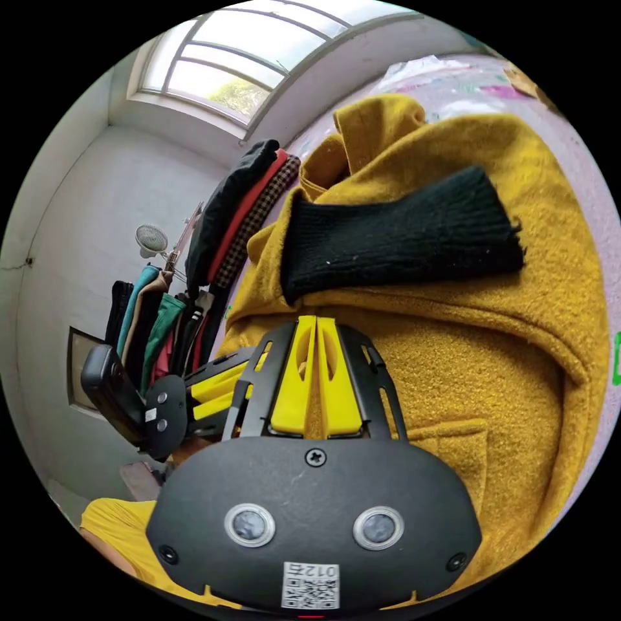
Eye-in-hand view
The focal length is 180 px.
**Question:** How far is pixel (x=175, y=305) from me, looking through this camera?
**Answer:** ~52.6 centimeters.

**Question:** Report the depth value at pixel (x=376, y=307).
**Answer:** ~13.7 centimeters.

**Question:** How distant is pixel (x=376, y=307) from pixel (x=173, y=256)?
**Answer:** ~136.0 centimeters.

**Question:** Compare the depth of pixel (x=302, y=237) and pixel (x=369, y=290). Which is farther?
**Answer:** Pixel (x=302, y=237).

